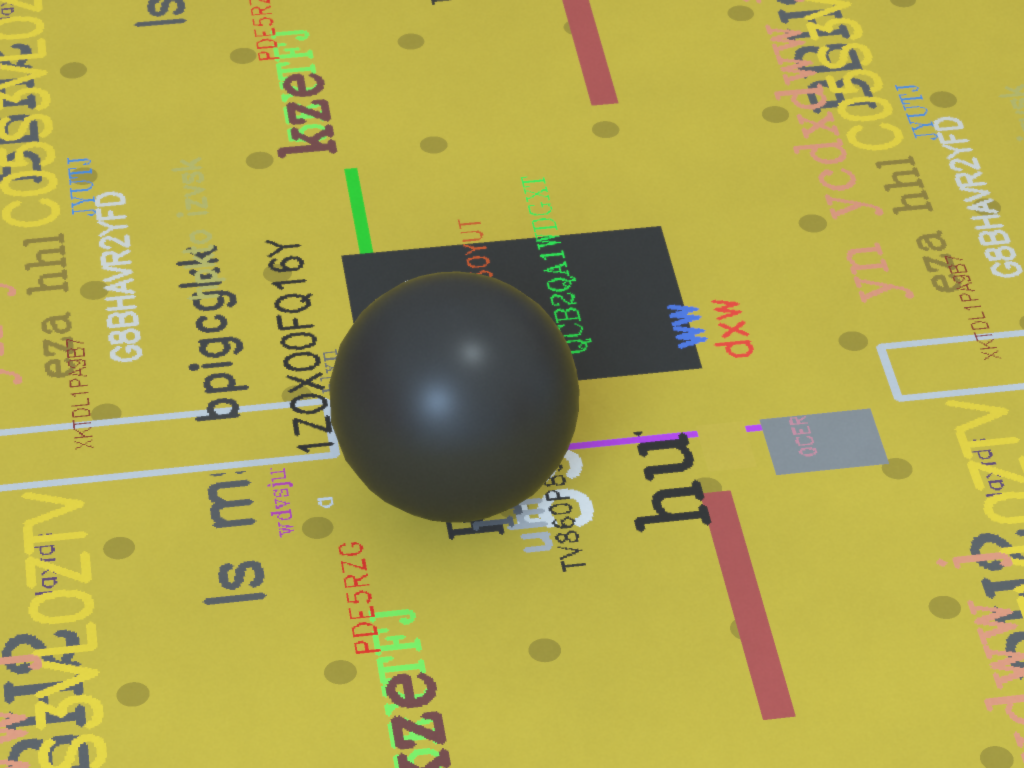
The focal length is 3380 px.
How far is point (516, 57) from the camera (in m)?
0.685
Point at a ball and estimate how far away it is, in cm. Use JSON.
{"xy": [454, 397], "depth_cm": 55.7}
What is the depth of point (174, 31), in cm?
69.1
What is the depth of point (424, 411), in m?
0.557
